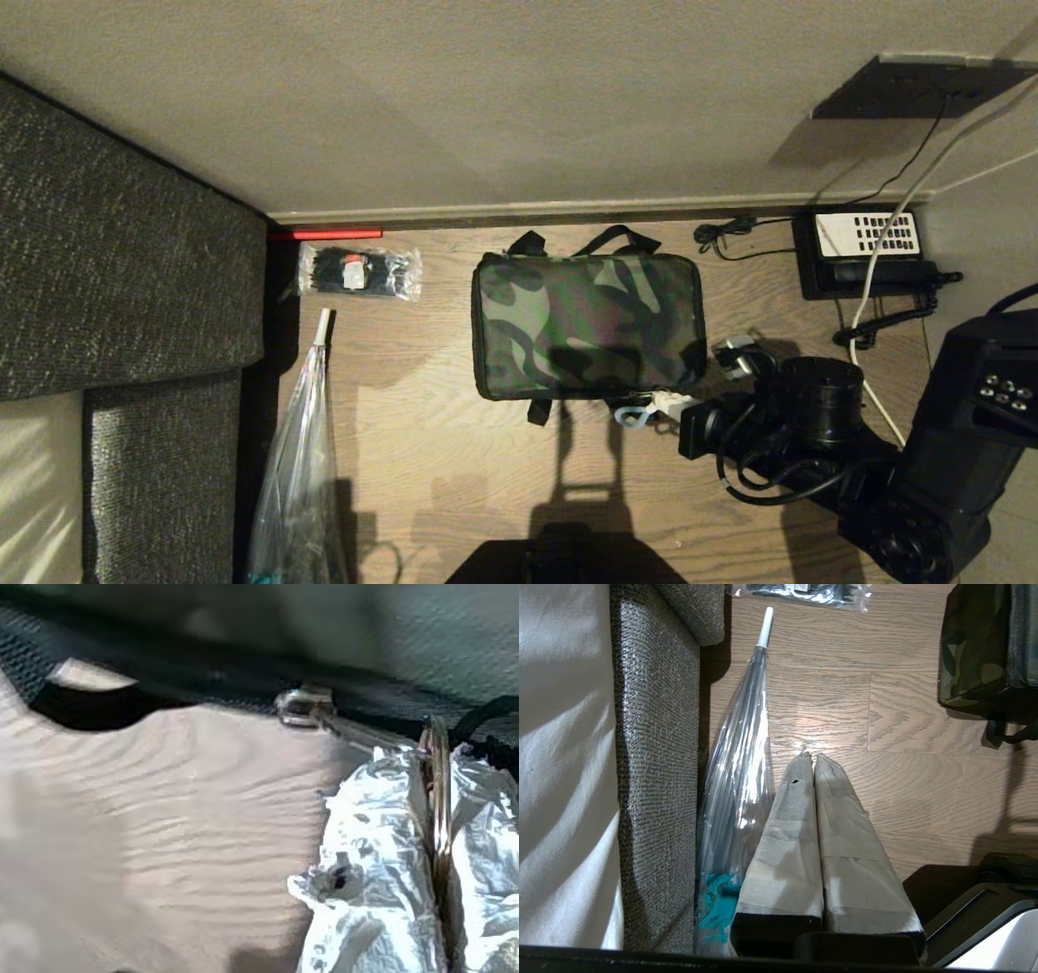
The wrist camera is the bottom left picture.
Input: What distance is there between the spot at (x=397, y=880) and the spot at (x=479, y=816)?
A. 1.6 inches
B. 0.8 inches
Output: B
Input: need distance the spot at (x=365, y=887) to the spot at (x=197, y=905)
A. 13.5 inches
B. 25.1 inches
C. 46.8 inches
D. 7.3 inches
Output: A
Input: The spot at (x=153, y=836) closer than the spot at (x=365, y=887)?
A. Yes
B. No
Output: B
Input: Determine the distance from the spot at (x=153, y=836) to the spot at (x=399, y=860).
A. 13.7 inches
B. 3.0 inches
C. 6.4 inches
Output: A
